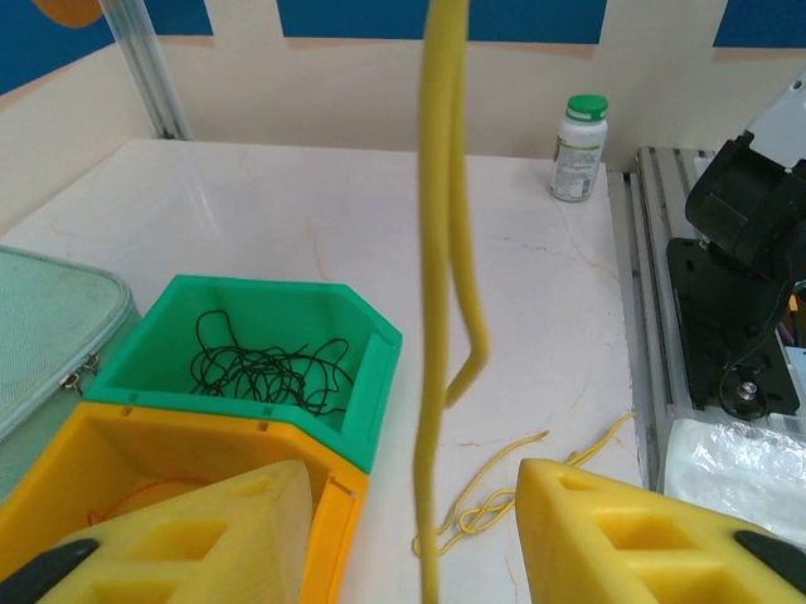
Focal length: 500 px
Q1. Euclidean distance, fingertips → the orange bin located at (119, 458)? Reply in plain English.
A1. Straight-line range from the fingertips to the orange bin located at (119, 458): 305 millimetres.

Q2. How far forward of the tool tip is the green bin located at (272, 313), along the tool axis? Answer in a sentence.
A2. To be level with the green bin located at (272, 313), the gripper must still advance 275 millimetres.

Q3. Should the end effector go left or right so it's aligned with the green bin located at (272, 313)? Answer in a sentence.
A3. To line up with the green bin located at (272, 313), the gripper must shift left.

